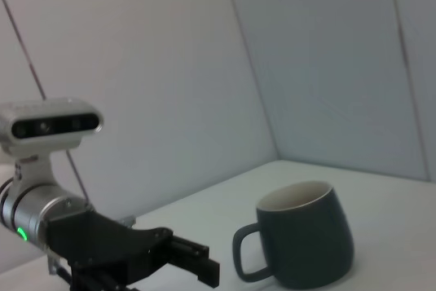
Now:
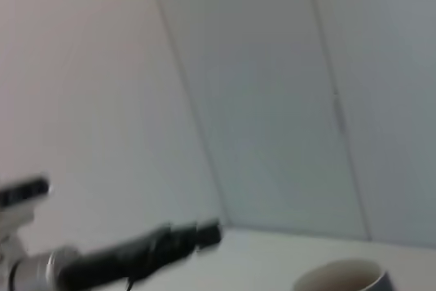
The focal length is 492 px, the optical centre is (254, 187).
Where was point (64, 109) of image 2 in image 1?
[114, 30]
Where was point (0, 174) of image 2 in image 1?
[51, 96]
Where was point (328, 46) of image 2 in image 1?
out of view
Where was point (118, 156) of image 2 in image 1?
[168, 82]
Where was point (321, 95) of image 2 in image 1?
[388, 20]
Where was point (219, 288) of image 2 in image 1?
hidden
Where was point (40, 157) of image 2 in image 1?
[90, 80]
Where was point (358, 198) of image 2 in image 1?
[420, 137]
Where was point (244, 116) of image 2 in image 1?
[299, 42]
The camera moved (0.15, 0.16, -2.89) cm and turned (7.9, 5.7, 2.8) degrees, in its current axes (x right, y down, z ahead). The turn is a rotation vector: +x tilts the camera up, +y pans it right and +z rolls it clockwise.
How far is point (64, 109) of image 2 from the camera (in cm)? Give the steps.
Same point in image 1: (114, 30)
Lens distortion: small
Without the rotation = (114, 30) rotated by (-7.9, -5.7, -2.8) degrees = (59, 106)
Shift in x = 59 − 64 = -5 px, too small to triangulate
Estimated depth ≈ 86.5 cm
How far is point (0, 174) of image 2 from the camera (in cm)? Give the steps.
Same point in image 1: (51, 96)
Lens distortion: small
Without the rotation = (51, 96) rotated by (-7.9, -5.7, -2.8) degrees = (-8, 174)
Shift in x = -8 − 0 = -8 px, too small to triangulate
Estimated depth ≈ 81.3 cm
